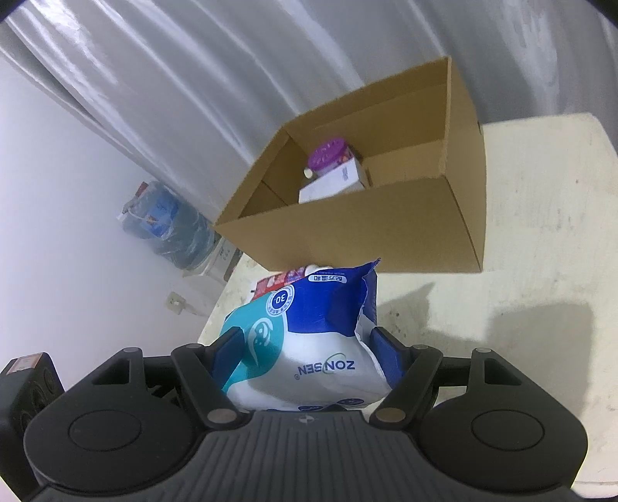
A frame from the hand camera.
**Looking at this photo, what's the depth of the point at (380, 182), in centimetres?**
approx. 39.0cm

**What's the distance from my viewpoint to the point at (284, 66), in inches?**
approx. 19.2in

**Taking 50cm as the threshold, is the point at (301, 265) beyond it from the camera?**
no

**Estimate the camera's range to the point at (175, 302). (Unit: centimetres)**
approx. 129.5cm

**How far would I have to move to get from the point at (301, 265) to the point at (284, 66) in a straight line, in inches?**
approx. 16.3in

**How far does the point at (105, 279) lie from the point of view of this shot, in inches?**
approx. 41.2in

